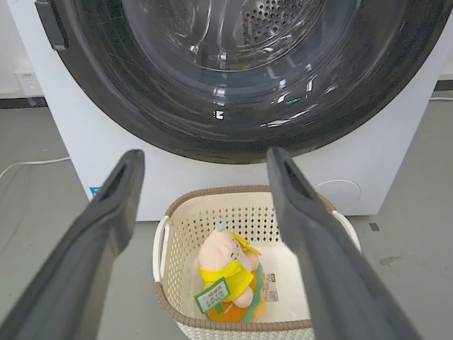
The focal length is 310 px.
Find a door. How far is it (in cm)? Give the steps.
Location: (406, 46)
Edges: (49, 41), (436, 41)
Size in pixels = 436 - 49 = 387 px
True size ≈ 47.4 cm
Depth = focal length * true size / size in pixels = 310 * 47.4 / 387 = 38.0 cm
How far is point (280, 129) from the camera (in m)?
0.468
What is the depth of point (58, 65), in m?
0.446
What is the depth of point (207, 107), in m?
0.476
